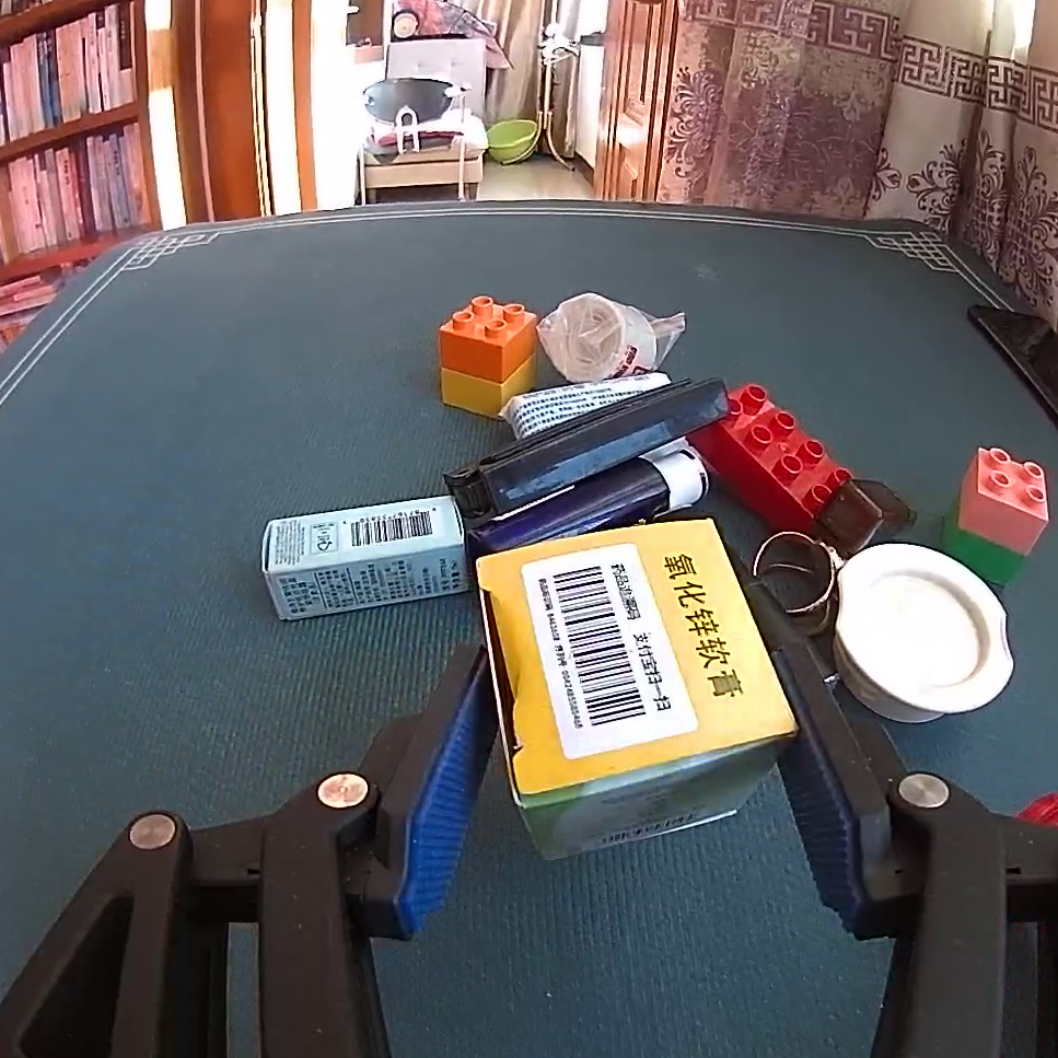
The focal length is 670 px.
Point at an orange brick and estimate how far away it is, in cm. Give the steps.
Pixel: (487, 338)
Edge pixels: (439, 328), (535, 349)
Size in the image = √((535 - 439)² + (349 - 328)²) = 98 px
Real size ≈ 4.3 cm
Depth = focal length · real size / size in the image = 670 · 4.3 / 98 = 29.4 cm
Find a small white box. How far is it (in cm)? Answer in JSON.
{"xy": [372, 555], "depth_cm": 19.3}
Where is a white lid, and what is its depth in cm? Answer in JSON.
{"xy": [919, 644], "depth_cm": 19.3}
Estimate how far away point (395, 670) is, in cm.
19.1
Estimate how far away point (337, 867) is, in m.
0.063
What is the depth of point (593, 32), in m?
3.684
